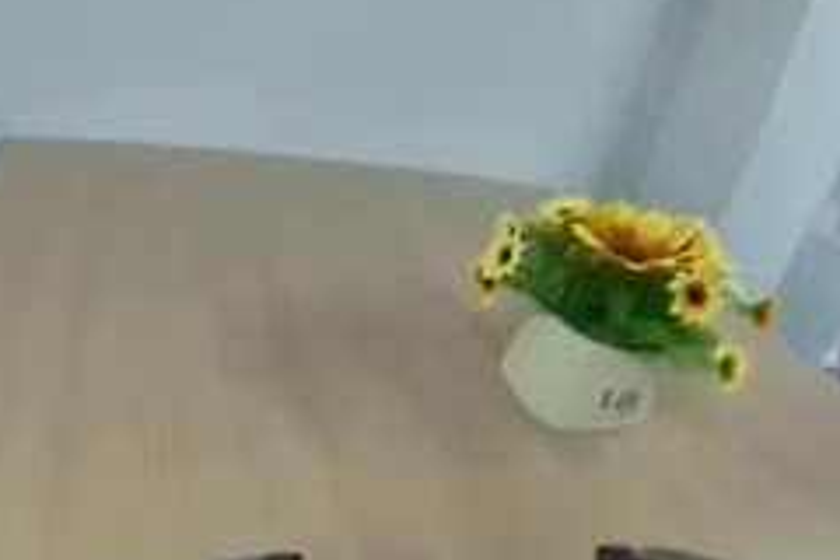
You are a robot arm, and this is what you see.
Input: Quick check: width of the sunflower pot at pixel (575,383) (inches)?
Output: 2.8
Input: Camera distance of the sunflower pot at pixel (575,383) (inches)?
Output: 14.6
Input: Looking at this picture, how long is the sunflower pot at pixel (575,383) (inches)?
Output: 4.7
